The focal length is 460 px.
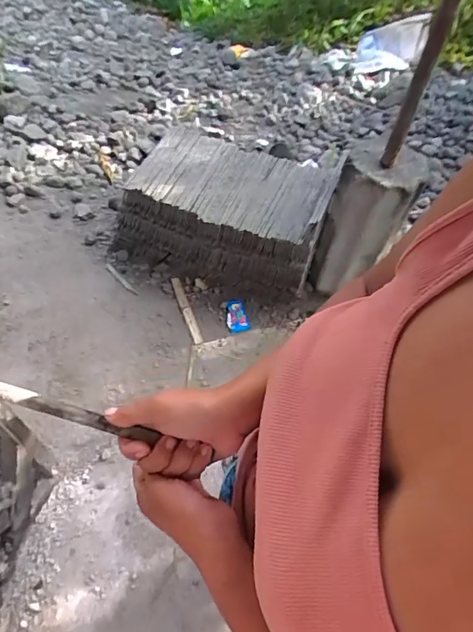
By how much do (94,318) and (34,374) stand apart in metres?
0.282

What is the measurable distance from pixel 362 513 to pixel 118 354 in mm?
1413

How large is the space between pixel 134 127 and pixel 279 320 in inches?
52.04

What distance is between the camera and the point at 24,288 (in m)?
1.674

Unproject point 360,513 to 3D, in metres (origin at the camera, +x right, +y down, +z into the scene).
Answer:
(0.069, 0.110, 0.253)

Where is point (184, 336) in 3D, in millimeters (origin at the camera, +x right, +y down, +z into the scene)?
(-185, 72, 1618)

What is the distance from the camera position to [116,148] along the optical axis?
7.142 feet

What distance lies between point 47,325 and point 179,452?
1350mm

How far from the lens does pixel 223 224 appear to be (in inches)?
57.93

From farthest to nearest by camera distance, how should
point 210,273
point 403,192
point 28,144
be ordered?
point 28,144 > point 210,273 > point 403,192

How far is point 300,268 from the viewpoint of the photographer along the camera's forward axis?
4.989 feet

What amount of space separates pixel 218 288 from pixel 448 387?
1.492 metres

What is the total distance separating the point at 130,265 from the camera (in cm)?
175.9

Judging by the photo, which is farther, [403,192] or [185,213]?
[185,213]

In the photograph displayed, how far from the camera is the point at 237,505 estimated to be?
44.0cm

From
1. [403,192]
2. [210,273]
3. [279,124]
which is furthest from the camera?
[279,124]

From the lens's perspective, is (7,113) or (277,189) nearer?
(277,189)

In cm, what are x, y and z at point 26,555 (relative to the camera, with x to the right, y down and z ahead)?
(-56.3, 63.9, 122.0)

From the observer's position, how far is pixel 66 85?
8.227 feet

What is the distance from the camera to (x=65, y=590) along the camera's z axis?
119.0cm

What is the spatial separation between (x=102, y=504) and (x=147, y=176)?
106.0 cm

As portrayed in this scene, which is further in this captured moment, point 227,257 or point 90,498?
point 227,257

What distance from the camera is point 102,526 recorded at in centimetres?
127.8
